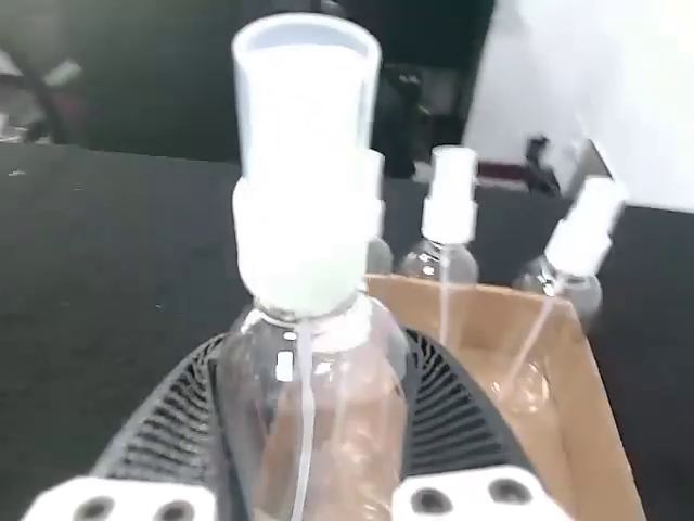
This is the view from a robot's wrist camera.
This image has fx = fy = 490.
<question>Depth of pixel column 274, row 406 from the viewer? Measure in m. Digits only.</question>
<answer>0.106</answer>
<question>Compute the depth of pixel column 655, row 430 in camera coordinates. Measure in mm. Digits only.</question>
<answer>297</answer>
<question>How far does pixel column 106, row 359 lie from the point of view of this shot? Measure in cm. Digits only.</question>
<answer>32.7</answer>
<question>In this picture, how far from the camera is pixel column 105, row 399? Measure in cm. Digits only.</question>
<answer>30.5</answer>
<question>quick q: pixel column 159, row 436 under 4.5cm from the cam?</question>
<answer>Nope.</answer>
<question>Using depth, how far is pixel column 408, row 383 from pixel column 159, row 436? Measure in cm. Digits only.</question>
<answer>5.0</answer>
